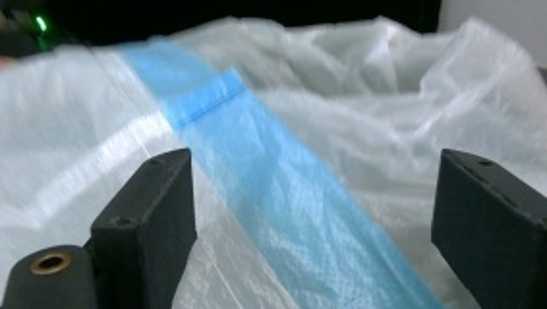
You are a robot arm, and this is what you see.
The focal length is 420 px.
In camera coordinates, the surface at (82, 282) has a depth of 5.9 centimetres.
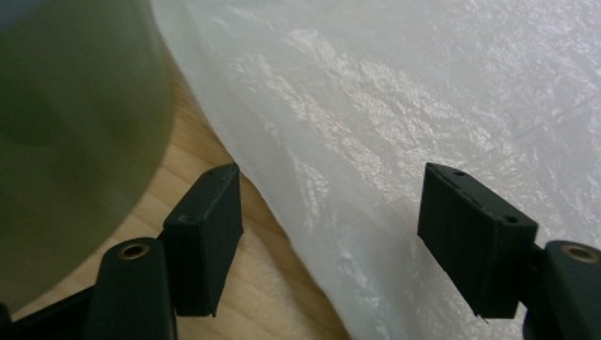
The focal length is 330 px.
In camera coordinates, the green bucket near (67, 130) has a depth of 7.7 centimetres.
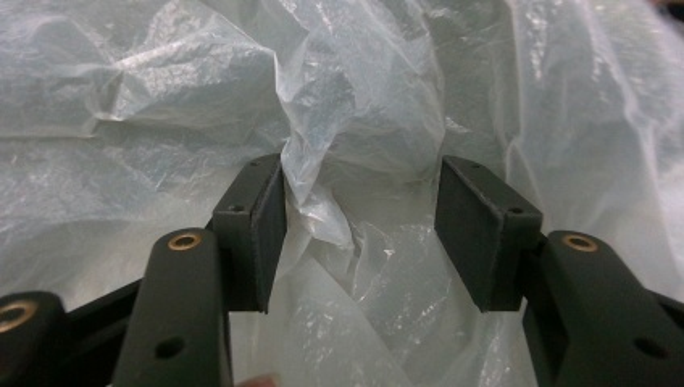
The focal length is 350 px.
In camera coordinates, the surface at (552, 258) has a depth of 7.2 centimetres.
